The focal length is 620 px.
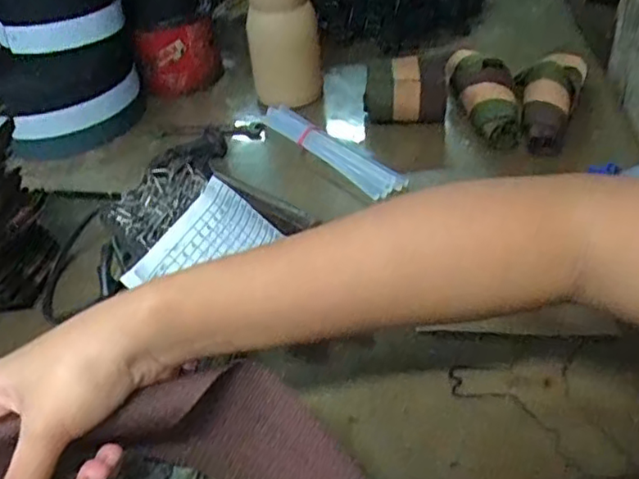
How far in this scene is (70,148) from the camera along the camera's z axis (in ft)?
2.17

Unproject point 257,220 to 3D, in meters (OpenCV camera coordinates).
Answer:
(-0.040, -0.013, 0.402)

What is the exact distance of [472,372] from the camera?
1.317 ft

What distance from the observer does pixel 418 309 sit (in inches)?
11.94

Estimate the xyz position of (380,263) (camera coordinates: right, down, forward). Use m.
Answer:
(0.029, 0.012, 0.296)

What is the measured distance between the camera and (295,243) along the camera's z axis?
0.30 meters

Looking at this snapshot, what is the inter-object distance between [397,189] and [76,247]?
28.4 centimetres

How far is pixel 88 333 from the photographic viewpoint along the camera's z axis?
0.28 metres

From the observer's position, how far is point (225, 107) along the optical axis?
726 millimetres

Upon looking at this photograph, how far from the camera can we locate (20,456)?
269 millimetres

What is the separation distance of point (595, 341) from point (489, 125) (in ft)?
0.84

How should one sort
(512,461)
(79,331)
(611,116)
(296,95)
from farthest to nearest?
(296,95) > (611,116) > (512,461) > (79,331)

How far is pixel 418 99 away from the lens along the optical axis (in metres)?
0.62

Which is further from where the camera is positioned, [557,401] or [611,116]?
[611,116]

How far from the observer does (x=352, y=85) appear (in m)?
0.68

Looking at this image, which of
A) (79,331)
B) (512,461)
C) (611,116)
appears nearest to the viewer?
(79,331)

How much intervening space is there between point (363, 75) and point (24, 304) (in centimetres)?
40.7

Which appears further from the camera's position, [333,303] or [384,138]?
[384,138]

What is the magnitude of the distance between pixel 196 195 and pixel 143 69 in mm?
387

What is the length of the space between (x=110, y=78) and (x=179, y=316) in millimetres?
499

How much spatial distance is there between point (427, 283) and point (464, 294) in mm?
19

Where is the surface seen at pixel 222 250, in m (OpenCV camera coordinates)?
(-0.059, 0.007, 0.372)

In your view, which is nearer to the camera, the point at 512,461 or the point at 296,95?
the point at 512,461
